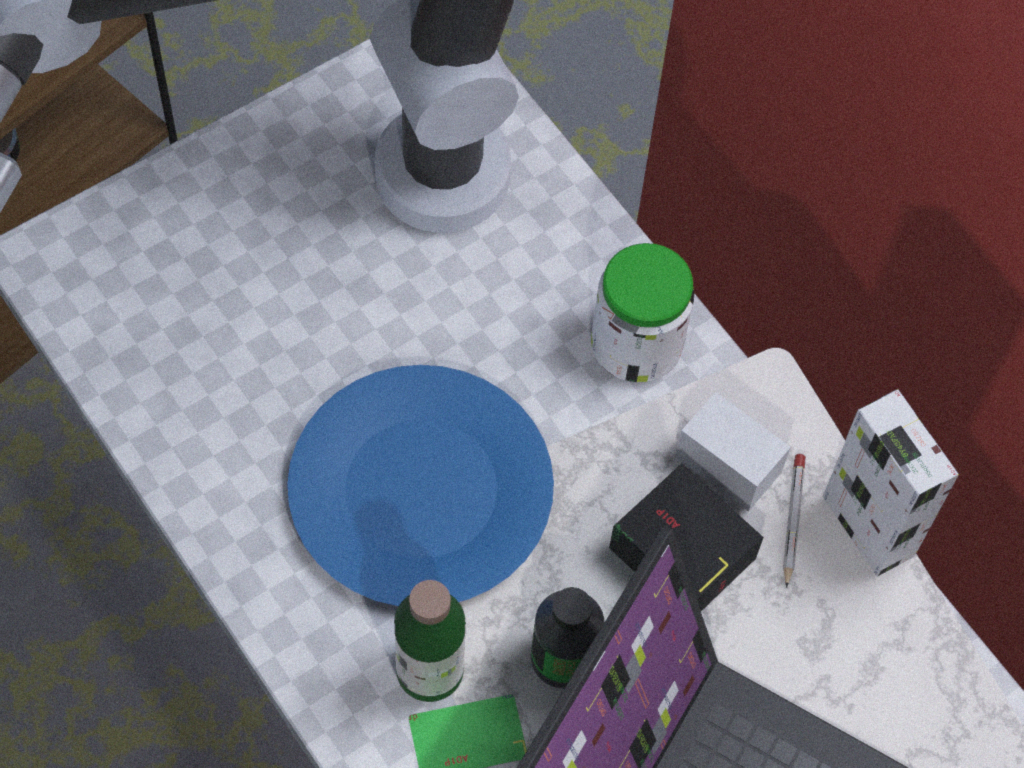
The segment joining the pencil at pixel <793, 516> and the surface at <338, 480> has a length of 0.4 m.
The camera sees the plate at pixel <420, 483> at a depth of 1.7 m.
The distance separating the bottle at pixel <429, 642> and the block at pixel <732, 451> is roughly 0.3 m.
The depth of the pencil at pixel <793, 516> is 1.7 m.
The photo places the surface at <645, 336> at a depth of 1.7 m.
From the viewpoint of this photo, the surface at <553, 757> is 1.5 m away.
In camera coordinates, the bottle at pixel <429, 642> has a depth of 1.6 m.
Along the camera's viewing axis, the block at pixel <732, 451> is 1.7 m out.
